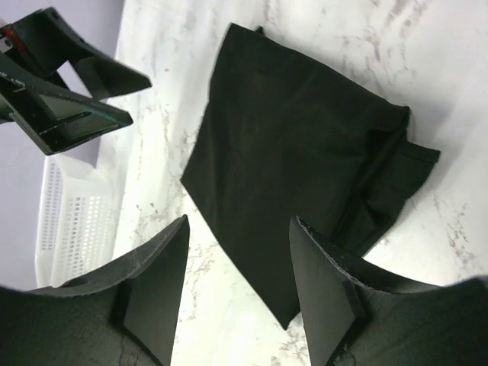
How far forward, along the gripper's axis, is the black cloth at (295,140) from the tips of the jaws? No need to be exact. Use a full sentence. For the fingertips to be even with the black cloth at (295,140), the arm must advance 11 centimetres.
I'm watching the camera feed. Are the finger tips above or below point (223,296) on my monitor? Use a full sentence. The finger tips appear above point (223,296) in the camera image.
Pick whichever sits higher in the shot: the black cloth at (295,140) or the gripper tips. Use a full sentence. The black cloth at (295,140) is higher in the shot.
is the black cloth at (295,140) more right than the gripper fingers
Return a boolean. True
